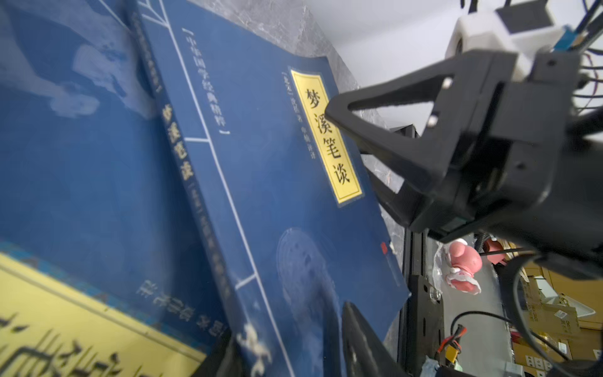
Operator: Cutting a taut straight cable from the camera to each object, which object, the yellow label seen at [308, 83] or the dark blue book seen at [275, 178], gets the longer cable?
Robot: The yellow label.
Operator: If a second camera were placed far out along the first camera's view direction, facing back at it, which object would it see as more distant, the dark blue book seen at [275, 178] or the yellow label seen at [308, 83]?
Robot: The dark blue book.
